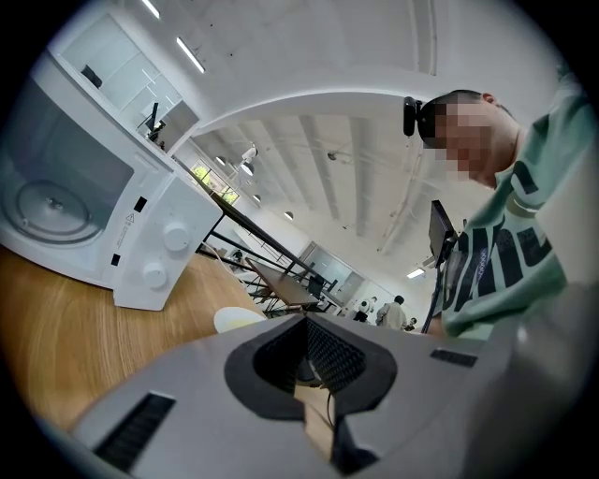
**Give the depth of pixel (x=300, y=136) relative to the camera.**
The camera is 130.7 in from pixel (x=300, y=136).

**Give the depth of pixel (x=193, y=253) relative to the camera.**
The camera is 8.0 in from pixel (x=193, y=253).

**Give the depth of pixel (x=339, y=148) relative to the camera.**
The camera is 114.2 in from pixel (x=339, y=148).

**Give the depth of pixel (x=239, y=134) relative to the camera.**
The camera is 169.5 in from pixel (x=239, y=134).

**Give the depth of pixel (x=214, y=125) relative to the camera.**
The camera is 93.0 in from pixel (x=214, y=125).

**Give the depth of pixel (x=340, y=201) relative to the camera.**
The camera is 202.1 in from pixel (x=340, y=201).

